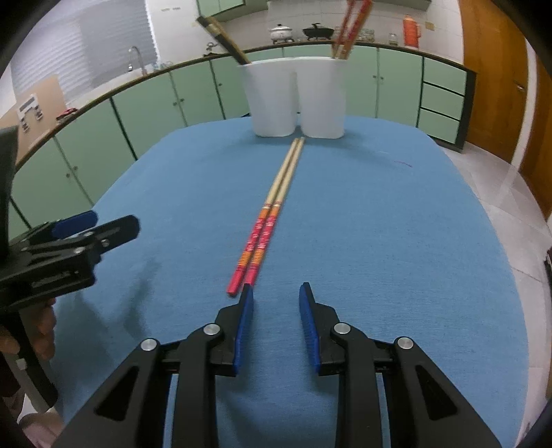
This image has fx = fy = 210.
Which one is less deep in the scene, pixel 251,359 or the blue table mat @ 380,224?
The nearer one is pixel 251,359.
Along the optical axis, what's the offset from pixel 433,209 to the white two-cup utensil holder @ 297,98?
9.0 cm.
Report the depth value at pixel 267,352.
Its depth is about 10.8 cm.
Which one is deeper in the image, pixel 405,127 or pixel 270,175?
I'd go with pixel 405,127.
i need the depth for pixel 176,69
Roughly 107.9 cm.
